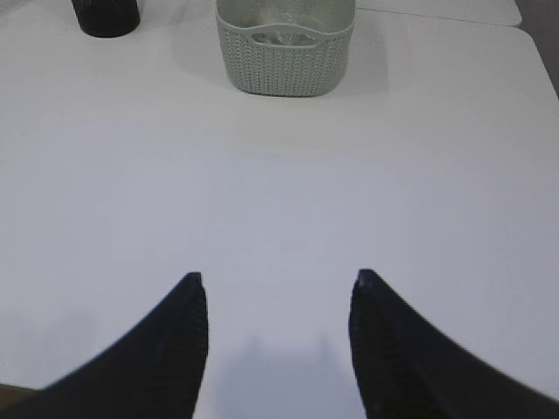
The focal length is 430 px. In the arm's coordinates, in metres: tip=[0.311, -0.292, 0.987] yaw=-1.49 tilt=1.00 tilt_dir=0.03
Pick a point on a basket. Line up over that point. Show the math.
Basket: pixel (284, 52)
Spot straight below the gripper: (249, 396)
Offset right in the image ≈ 0.028 m
Offset up in the image ≈ 0.320 m
Image right, in the arm's axes = (cos(yaw), sin(yaw)) = (cos(-1.49), sin(-1.49)) = (0.081, -0.997)
Image up, in the arm's axes = (-sin(yaw), cos(yaw)) = (0.997, 0.081)
Move = offset right * image right + offset up * image up = 0.028 * (0.081, -0.997) + 0.320 * (0.997, 0.081) = (0.321, -0.002) m
New position = tip + move = (0.311, -0.292) + (0.321, -0.002) = (0.632, -0.294) m
Length of the move = sqrt(0.321^2 + (-0.002)^2) = 0.321 m
Lined up before the move (within 0.02 m)? 0.321 >= 0.02, so no
